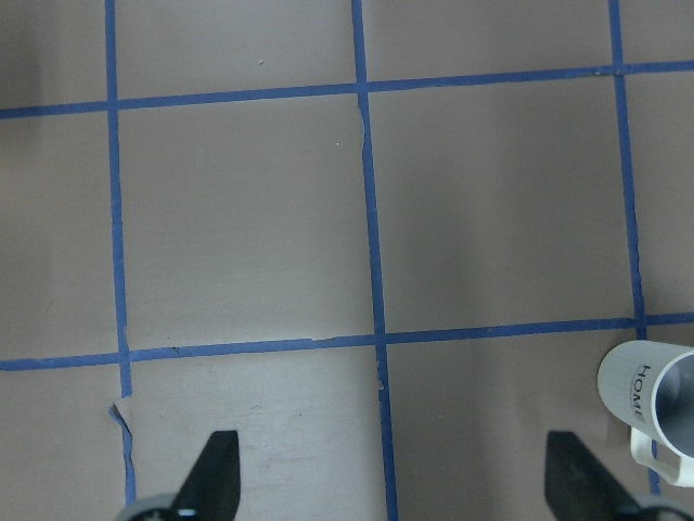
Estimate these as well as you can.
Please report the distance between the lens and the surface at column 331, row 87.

0.476m

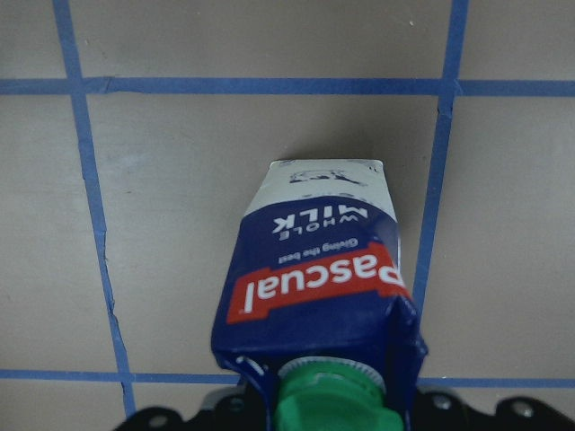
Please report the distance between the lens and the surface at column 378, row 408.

0.107m

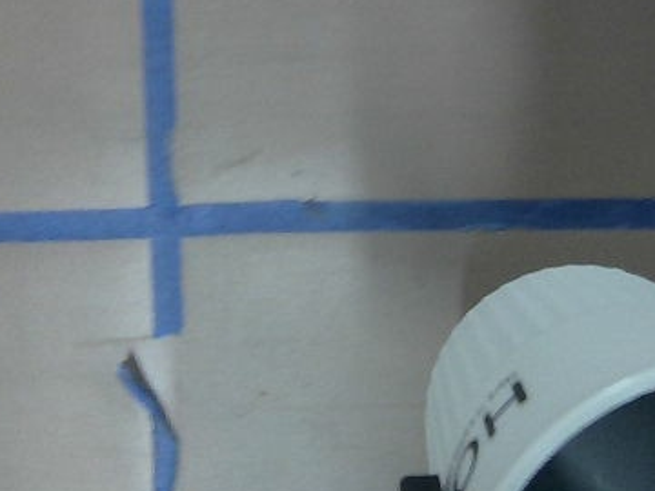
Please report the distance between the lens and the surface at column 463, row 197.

0.248m

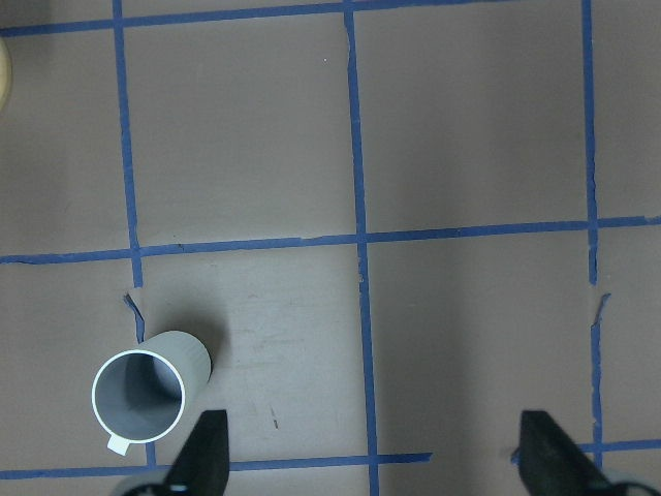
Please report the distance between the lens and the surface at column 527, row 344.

0.503m

